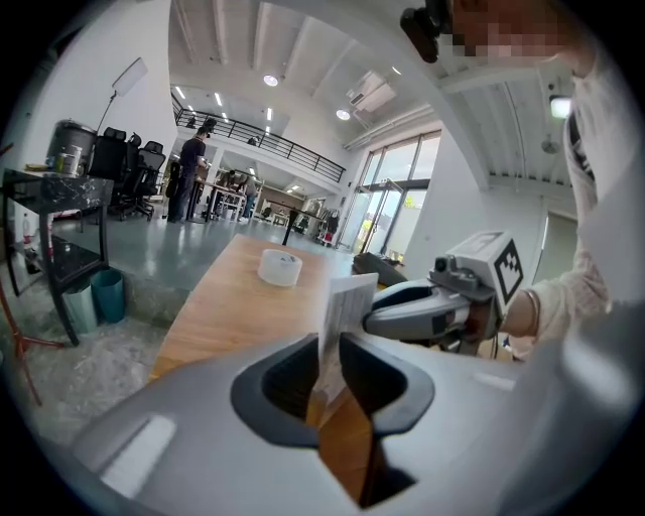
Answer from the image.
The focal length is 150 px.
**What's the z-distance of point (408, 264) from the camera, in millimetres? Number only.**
3133

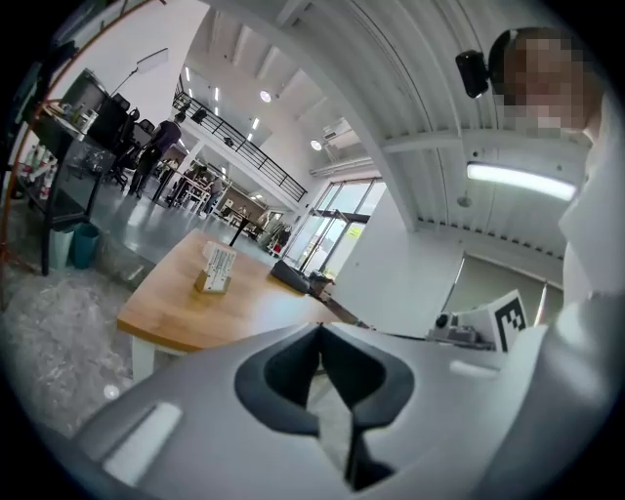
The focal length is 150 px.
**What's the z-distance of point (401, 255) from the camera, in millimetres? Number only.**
2920

